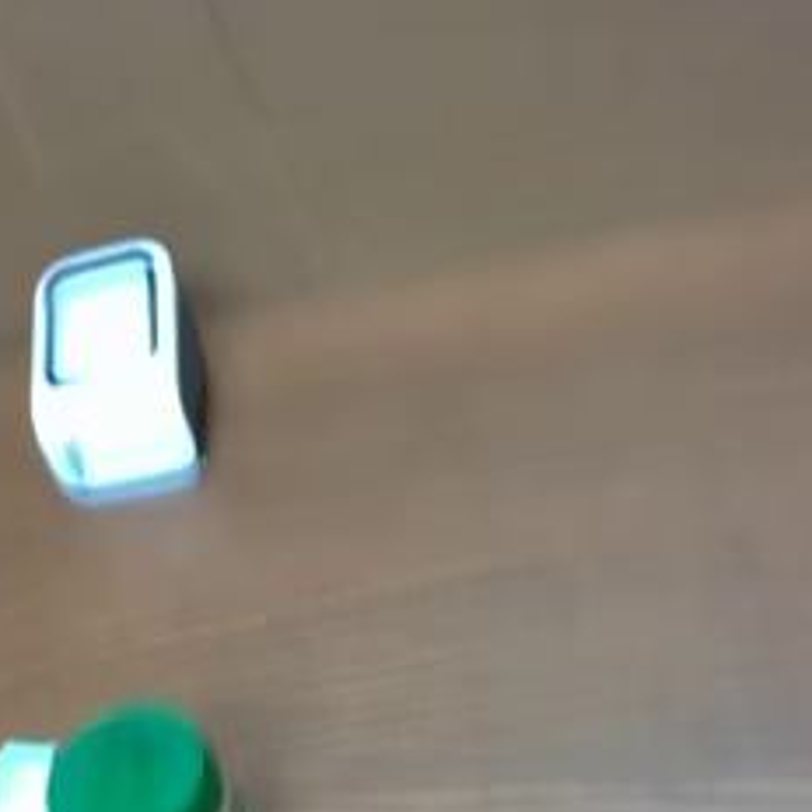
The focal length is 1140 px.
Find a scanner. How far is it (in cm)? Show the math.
Location: (110, 372)
Endpoints: (115, 243), (115, 498)
Apparent size = 498 - 243 = 255 px
Physical size: about 15.2 cm
Depth = focal length * physical size / apparent size = 1140 * 15.2 / 255 = 68.0 cm
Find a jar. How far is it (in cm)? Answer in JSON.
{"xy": [145, 810], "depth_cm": 41.7}
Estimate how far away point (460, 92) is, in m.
0.633
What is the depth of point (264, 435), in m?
0.668
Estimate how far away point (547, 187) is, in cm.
66.7
